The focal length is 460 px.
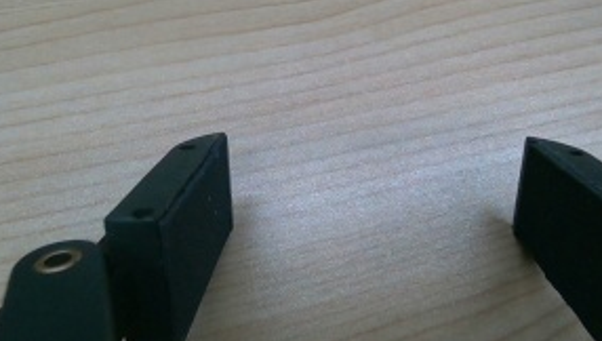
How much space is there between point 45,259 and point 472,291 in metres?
0.083

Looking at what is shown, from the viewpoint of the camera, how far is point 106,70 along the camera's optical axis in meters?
0.131

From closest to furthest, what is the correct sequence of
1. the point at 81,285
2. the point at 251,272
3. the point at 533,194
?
1. the point at 81,285
2. the point at 533,194
3. the point at 251,272

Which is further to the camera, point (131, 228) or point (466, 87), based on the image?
point (466, 87)

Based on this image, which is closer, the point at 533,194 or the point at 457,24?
the point at 533,194

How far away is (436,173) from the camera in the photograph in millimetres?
113

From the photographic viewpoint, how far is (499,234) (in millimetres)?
106

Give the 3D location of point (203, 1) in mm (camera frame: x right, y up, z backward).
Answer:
(-30, 53, -141)

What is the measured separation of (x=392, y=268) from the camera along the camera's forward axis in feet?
0.342

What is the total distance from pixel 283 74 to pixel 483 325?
0.081 meters

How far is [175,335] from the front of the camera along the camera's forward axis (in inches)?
2.74

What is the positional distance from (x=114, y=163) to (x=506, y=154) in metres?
0.100

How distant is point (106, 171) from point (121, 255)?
57mm

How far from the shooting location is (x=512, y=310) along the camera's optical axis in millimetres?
98

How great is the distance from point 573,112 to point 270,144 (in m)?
0.083

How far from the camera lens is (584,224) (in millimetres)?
71

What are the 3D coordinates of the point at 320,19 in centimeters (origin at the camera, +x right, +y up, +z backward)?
(0.6, 4.6, -13.6)

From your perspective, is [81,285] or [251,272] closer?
[81,285]

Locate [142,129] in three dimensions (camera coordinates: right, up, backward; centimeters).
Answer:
(-4.2, 1.1, -12.3)

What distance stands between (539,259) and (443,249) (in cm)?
2.1

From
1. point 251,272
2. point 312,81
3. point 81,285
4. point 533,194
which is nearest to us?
point 81,285

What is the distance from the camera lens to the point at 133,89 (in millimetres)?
128

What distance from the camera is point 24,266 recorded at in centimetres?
6.4
